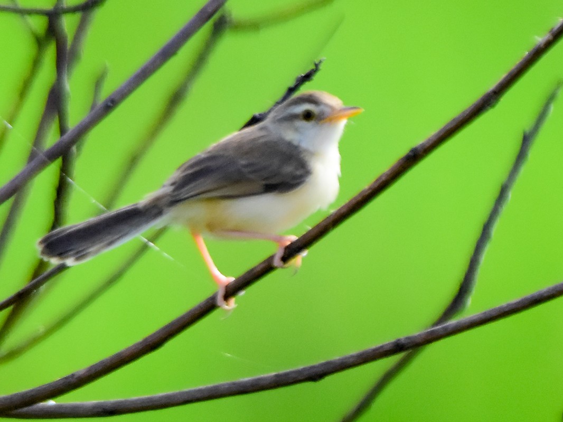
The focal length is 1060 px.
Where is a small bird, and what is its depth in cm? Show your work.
Location: (232, 187)
Endpoints: (45, 258), (362, 109)
Span in pixels = √((362 − 45)² + (258 − 109)²) = 350 px
True span ≈ 12.0 cm
Depth = focal length × true span / span in pixels = 1060 × 12.0 / 350 = 36.3 cm
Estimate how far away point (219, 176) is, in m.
0.364
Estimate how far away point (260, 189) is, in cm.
36.8
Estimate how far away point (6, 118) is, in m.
0.298
